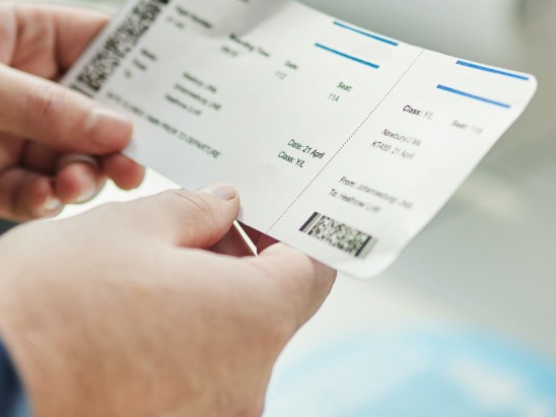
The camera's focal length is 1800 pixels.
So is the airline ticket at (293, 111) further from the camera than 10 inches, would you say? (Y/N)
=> Y.
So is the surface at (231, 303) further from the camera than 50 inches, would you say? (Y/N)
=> N.
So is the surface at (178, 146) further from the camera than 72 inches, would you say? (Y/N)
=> N.
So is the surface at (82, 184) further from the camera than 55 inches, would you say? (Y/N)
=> N.
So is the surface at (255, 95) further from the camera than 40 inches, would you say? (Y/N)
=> N.
